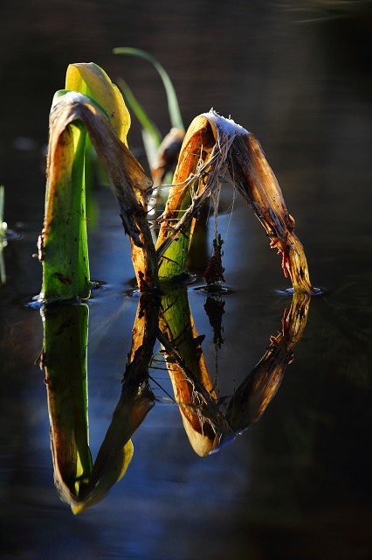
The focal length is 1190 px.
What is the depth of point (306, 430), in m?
0.65
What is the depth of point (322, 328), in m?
0.79
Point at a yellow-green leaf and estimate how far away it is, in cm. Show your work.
Pixel: (99, 94)
Edges: (74, 64), (128, 129)
Span in the image = √((128 - 74)² + (129 - 64)²) = 85 px
Actual span ≈ 5.5 cm
Distance = focal length · actual span / span in the image = 1190 · 5.5 / 85 = 77.0 cm
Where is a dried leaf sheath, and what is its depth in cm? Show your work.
Pixel: (117, 174)
Edges: (66, 94), (155, 286)
Span in the image = √((155 - 66)² + (286 - 94)²) = 212 px
Actual span ≈ 13.3 cm
Distance = focal length · actual span / span in the image = 1190 · 13.3 / 212 = 74.7 cm
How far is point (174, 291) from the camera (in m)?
0.85
